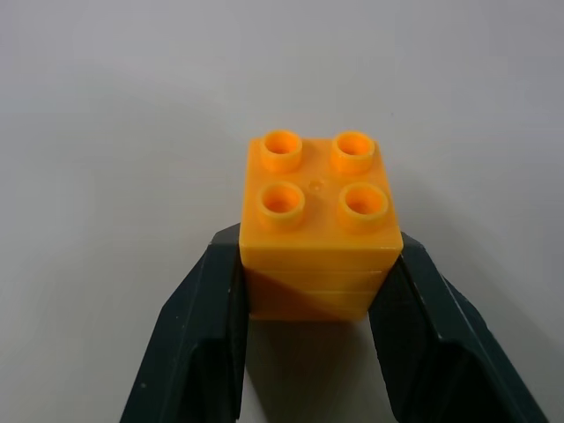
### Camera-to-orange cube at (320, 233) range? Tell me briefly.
70 millimetres from the camera.

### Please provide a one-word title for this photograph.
Grasp

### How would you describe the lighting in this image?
The lighting is rather dim and soft, with faint shadows on the surface.

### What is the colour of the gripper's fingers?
The gripper's fingers are black.

